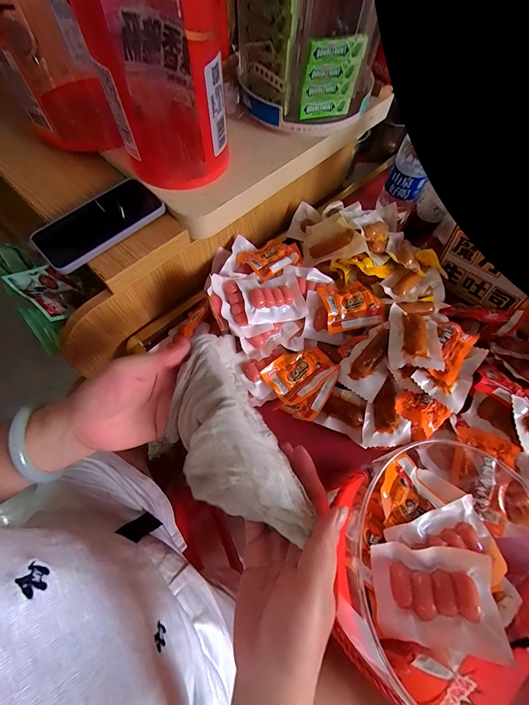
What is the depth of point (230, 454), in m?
0.232
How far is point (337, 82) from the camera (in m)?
0.398
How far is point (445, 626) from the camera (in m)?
0.227
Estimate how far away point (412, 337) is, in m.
0.369
